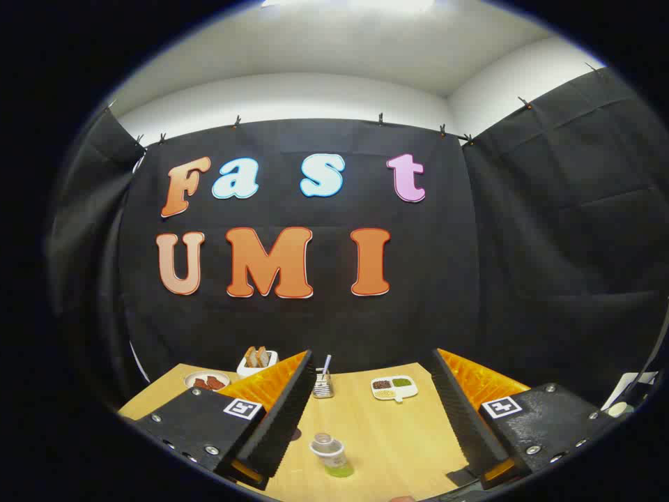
is the camera less than 80 inches away from the point at (472, 306) -> yes
Find the depth of the metal holder at (323, 383). I need it in inches. -> 25.0 inches
How far from the camera would you say the black cloth wall at (550, 265) is in inches? -> 22.4 inches
Depth to the point at (373, 252), please. I need it in inches. -> 34.8 inches
Tell me the distance from the viewpoint to the small tray at (394, 388). I need it in inches. -> 24.0 inches
Is the point at (267, 355) less than 45 inches away from where the picture was taken? -> yes
